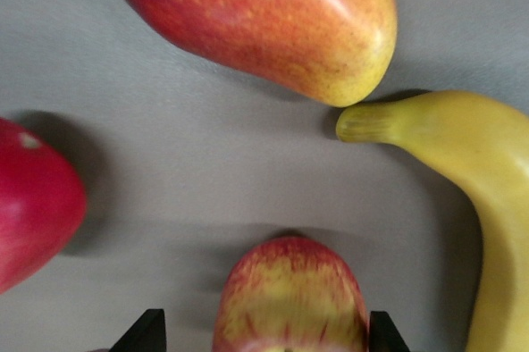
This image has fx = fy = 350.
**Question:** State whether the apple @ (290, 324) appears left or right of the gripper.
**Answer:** right

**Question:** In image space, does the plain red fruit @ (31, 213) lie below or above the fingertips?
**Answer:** Above

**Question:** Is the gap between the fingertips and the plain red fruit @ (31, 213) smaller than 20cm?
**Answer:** Yes

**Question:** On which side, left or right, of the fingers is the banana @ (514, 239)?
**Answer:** right

